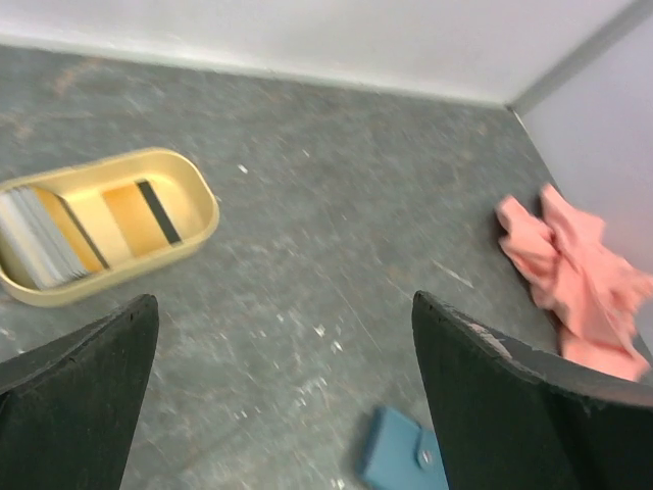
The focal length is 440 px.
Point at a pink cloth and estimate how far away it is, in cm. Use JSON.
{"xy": [589, 286], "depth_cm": 57.8}
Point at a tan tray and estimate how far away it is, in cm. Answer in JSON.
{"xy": [123, 232], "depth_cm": 40.6}
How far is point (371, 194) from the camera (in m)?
0.587
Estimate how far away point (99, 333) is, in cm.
10.5
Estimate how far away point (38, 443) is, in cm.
7.8
